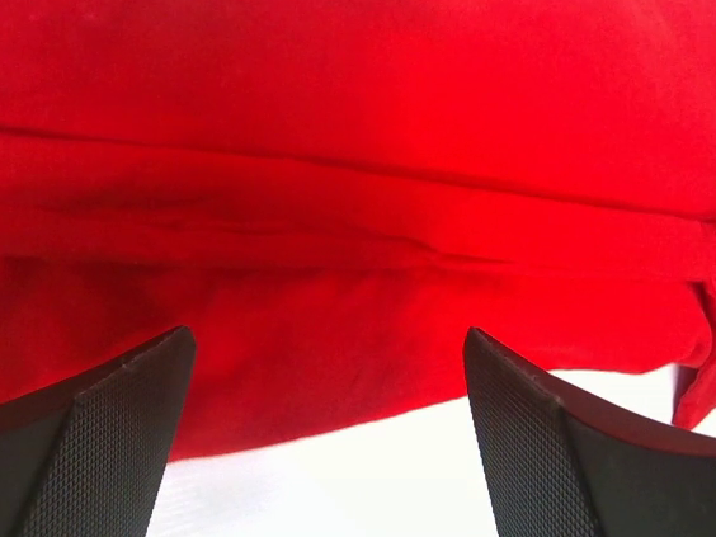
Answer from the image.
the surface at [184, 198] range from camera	0.154 m.
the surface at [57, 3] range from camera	0.126 m.
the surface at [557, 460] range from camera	0.083 m.
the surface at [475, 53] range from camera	0.185 m.
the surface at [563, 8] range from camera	0.193 m.
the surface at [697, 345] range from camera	0.281 m.
